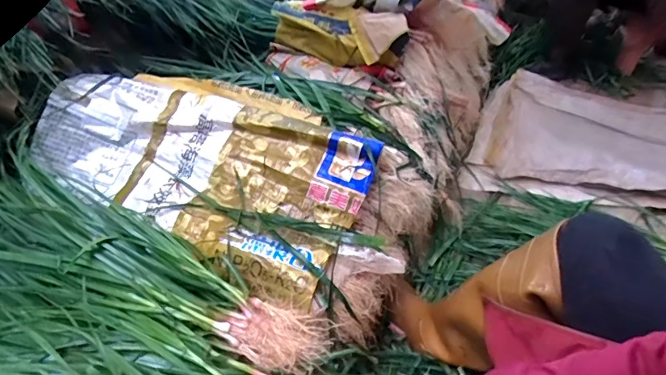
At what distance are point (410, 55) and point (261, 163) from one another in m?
0.465

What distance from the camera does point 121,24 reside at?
2.929 ft

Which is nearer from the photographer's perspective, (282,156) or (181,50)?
(282,156)

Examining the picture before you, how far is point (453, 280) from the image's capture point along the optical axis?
93.0 cm

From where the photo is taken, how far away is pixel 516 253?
58.6 centimetres

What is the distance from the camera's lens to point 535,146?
1.253 metres

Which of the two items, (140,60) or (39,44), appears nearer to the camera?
(39,44)

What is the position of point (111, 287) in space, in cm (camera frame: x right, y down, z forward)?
(-32.8, 14.8, 64.4)

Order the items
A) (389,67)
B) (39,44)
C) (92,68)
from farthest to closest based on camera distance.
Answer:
(389,67) > (92,68) > (39,44)

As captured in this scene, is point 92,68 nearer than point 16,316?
No

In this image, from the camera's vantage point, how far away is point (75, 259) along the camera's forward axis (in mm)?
646

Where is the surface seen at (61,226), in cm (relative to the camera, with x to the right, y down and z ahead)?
(-40.9, 5.9, 65.5)

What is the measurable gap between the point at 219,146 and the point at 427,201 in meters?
0.404

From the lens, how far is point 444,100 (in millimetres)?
1025

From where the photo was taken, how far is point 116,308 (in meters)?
0.636

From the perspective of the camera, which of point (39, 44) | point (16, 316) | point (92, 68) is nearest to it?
point (16, 316)

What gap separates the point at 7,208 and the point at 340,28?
77.3 centimetres

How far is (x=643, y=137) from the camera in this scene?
1341 mm

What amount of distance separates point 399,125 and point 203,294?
1.778 feet

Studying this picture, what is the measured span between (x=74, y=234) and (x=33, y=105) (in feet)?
0.866

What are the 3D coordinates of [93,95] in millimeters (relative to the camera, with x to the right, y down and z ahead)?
(-443, -170, 803)

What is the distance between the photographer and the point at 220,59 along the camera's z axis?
1.089 metres

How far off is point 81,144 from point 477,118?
1103 mm
